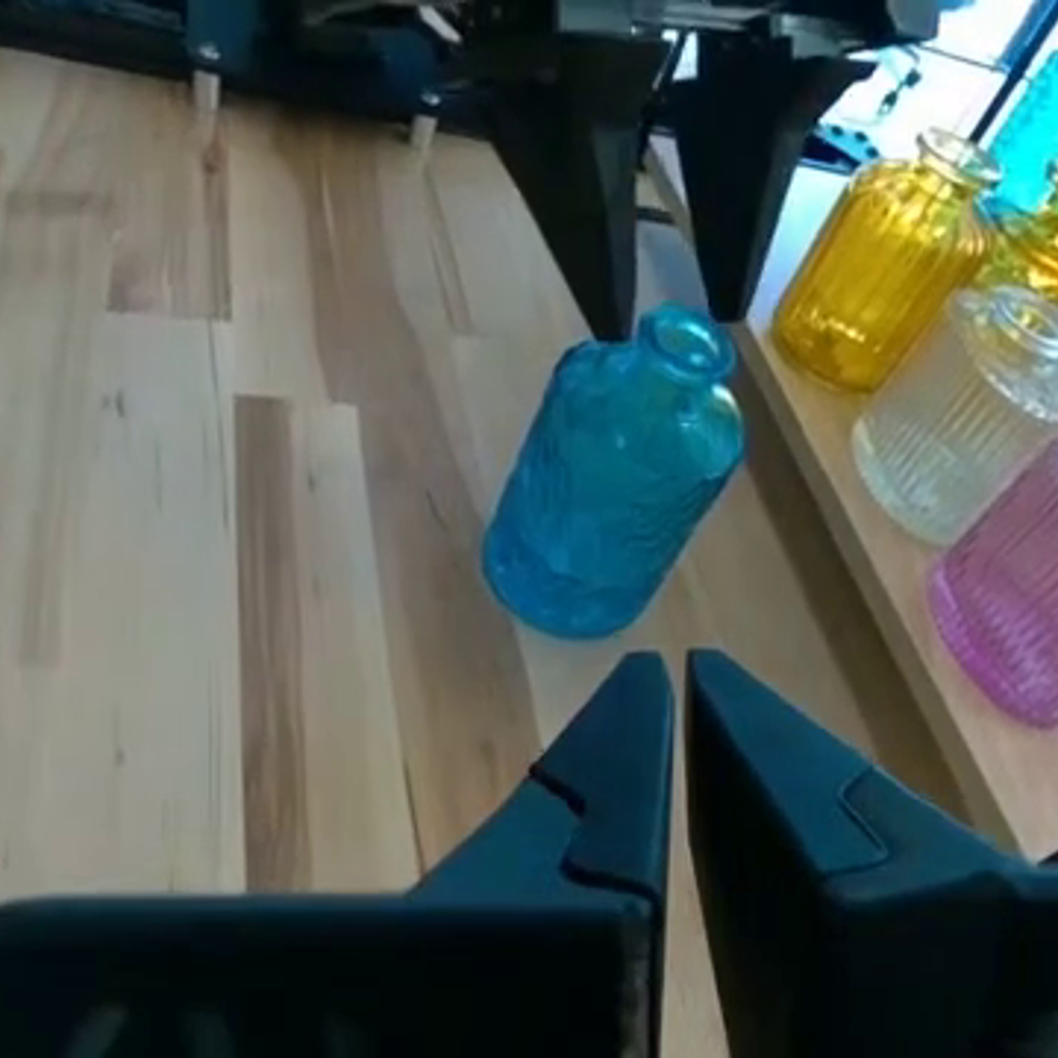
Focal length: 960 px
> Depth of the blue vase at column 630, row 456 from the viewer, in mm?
Somewhere near 261 millimeters.
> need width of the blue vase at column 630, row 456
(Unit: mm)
55 millimeters or so.
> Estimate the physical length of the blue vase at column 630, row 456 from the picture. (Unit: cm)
Estimated 10.9 centimeters.
